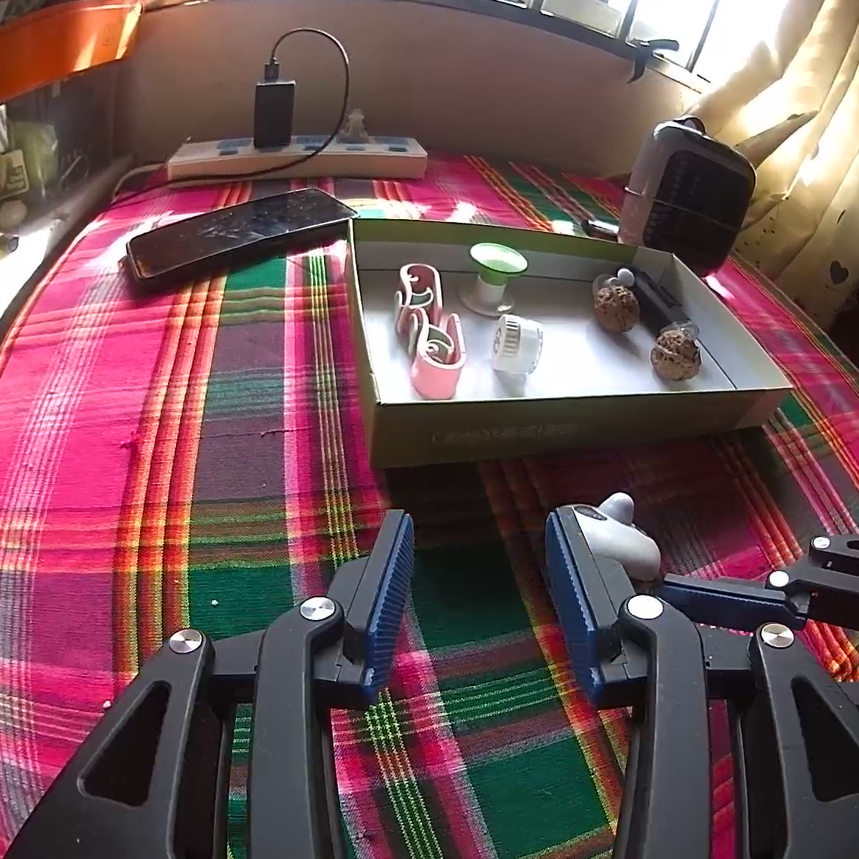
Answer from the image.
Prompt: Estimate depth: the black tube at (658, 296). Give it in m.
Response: The depth is 0.282 metres.

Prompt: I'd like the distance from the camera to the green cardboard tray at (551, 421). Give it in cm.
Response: That's 17.3 centimetres.

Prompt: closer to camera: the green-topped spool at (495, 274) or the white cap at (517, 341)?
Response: Going with the white cap.

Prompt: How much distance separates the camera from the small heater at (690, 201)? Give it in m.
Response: 0.326 metres or so.

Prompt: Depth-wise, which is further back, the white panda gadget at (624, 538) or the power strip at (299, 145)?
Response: I'd go with the power strip.

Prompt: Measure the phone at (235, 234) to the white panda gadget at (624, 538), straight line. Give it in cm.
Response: Straight line: 27.7 centimetres.

